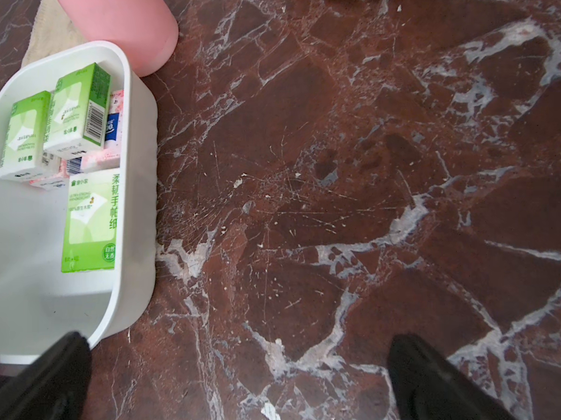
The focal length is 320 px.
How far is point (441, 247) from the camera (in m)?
0.216
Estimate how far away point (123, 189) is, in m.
0.238
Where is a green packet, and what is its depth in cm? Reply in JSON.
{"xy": [91, 220], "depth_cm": 24.2}
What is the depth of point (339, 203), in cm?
24.5
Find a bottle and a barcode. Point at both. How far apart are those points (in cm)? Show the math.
Bottle: at (110, 0), depth: about 27.4 cm
Barcode: at (94, 133), depth: about 28.2 cm
Difference in the image plane: about 10.8 cm
Depth difference = 28.2 - 27.4 = 0.8 cm
Total distance = sqrt(difference in the image plane^2 + depth difference^2) = sqrt(10.8^2 + 0.8^2) = 10.8 cm
